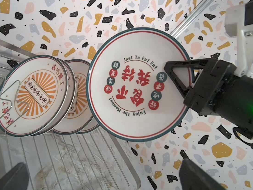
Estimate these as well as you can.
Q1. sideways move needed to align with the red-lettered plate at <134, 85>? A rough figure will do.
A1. The side offset from the fingertips to the red-lettered plate at <134, 85> works out to 0.06 m to the right.

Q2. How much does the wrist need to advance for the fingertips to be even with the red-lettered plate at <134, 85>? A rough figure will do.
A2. Along where the gripper points, the separation between its tips and the red-lettered plate at <134, 85> is 0.20 m.

